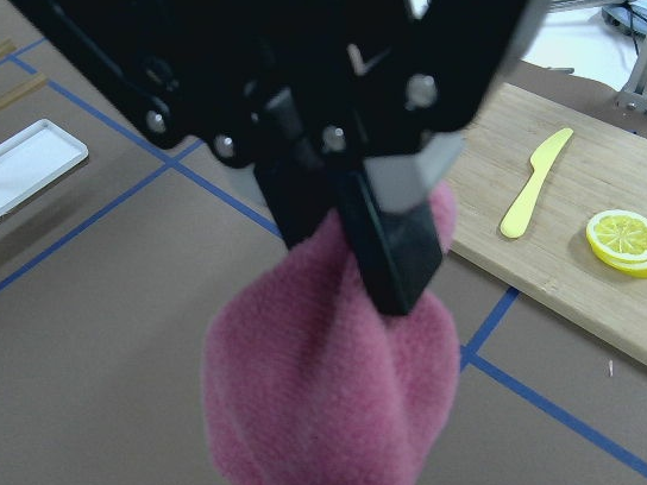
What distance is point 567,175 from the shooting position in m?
0.563

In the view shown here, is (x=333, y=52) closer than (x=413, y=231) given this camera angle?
Yes

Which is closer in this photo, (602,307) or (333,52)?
(333,52)

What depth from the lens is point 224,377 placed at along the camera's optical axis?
0.158 m

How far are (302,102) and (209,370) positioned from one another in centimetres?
10.0

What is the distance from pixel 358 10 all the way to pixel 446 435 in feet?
1.297

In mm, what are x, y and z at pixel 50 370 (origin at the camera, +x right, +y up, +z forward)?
(-245, -115, 487)

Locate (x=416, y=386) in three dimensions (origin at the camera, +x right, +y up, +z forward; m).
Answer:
(0.026, -0.041, 0.156)

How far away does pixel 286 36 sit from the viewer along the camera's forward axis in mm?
88

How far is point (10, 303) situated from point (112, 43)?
518mm

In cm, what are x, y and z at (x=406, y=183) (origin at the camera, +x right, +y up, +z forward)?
(1.5, 1.1, 10.3)

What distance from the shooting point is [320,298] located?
5.65 inches

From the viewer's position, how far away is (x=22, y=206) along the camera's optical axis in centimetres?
62.5

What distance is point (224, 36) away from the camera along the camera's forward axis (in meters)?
0.101

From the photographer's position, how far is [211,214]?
0.592 meters

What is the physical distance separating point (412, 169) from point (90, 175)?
626 mm

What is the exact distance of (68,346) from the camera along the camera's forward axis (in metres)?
0.501

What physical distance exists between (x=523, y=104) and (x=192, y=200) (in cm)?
39.4

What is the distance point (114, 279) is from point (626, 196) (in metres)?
0.509

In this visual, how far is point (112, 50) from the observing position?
108 mm

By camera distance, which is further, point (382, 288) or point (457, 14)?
point (382, 288)

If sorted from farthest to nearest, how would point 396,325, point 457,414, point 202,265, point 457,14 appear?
point 202,265, point 457,414, point 396,325, point 457,14

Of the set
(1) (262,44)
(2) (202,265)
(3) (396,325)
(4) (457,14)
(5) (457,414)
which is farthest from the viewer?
(2) (202,265)
